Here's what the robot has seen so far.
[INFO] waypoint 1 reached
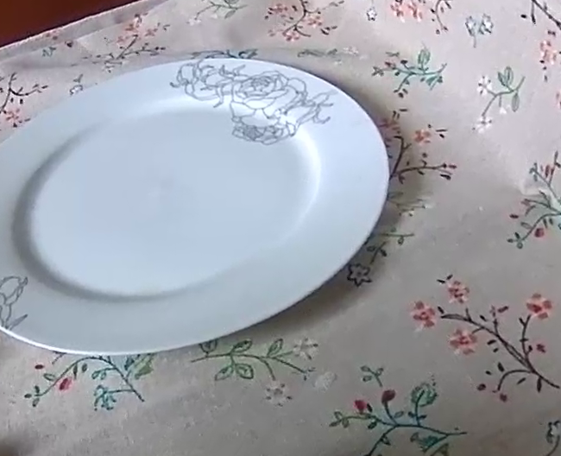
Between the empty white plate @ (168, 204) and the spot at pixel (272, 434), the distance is 0.127 meters.
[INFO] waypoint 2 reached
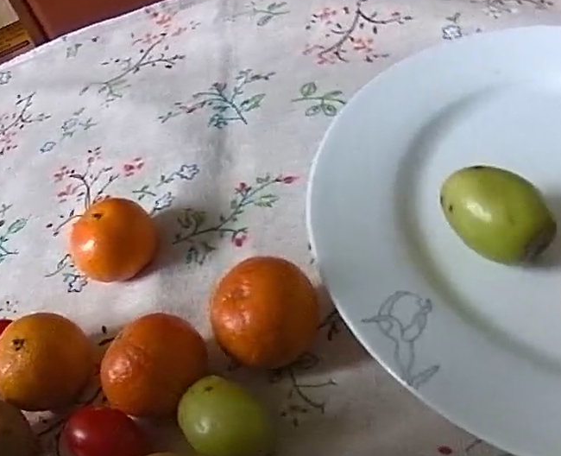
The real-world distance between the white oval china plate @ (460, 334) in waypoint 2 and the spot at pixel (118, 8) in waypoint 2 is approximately 0.304 meters.
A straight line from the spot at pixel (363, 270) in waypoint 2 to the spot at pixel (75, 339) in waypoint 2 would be 0.094 meters long.
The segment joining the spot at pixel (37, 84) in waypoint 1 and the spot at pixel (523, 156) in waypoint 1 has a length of 0.290 meters.
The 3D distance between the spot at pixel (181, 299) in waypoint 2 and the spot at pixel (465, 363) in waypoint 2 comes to 0.103 meters.
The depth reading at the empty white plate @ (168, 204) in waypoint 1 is 0.292 meters.
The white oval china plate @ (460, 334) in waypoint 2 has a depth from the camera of 0.175 meters.
